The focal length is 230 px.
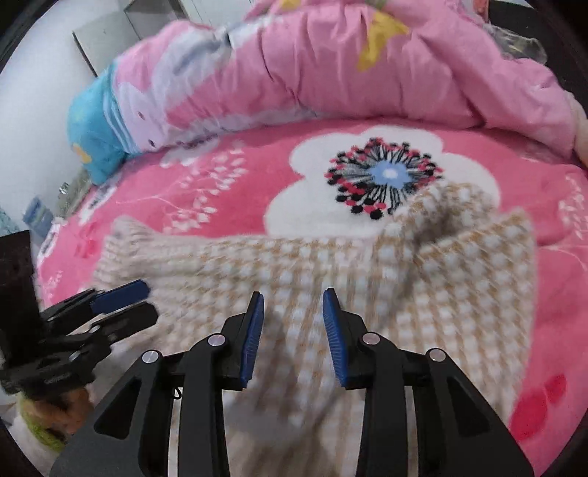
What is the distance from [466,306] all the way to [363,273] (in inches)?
2.45

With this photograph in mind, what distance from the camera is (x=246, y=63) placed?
24.3 cm

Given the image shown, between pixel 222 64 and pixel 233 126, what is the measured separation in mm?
136

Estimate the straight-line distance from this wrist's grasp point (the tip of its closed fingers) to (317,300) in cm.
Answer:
1.6

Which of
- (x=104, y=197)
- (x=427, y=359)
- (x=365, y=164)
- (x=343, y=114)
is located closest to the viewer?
(x=427, y=359)

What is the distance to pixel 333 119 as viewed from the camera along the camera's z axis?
1.029 ft

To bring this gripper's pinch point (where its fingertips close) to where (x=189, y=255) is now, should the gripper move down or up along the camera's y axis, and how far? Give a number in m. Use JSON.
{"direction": "up", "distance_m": 0.027}

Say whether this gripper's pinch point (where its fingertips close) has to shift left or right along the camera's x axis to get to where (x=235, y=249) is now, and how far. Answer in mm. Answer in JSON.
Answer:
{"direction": "left", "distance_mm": 40}

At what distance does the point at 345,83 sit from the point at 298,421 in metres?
0.35

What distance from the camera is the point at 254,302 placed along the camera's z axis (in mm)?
108

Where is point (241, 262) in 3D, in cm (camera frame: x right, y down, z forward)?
(-3.2, 1.3, 14.3)

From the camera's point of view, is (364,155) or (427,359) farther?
(364,155)

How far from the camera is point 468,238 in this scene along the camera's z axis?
0.10 meters

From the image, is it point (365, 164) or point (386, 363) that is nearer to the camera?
point (386, 363)

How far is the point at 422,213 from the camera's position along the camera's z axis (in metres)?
0.11

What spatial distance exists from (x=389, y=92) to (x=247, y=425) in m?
0.37

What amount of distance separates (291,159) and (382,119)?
15.5cm

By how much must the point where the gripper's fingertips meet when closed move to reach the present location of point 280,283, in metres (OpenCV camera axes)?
(-0.007, -0.013, 0.002)

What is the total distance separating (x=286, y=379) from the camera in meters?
0.10

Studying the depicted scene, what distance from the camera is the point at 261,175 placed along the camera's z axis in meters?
0.27

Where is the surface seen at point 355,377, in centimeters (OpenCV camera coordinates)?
(2.1, 4.4, 6.2)

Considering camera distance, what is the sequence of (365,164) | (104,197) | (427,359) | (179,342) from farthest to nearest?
(104,197) > (365,164) > (179,342) > (427,359)

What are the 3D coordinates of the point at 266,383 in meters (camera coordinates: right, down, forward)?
(-0.013, 0.075, 0.103)

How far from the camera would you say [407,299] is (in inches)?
4.39

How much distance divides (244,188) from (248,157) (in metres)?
0.07

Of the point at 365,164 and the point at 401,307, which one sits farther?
the point at 365,164

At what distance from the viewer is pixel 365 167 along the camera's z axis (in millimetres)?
228
